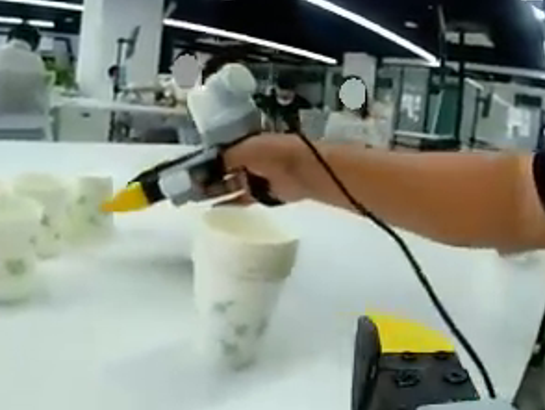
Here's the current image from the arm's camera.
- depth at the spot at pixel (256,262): 25 centimeters
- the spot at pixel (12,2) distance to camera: 405 centimeters
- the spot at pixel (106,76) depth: 430 centimeters
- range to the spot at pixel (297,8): 505 centimeters
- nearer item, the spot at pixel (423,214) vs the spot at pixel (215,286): the spot at pixel (215,286)
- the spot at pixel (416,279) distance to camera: 50 centimeters
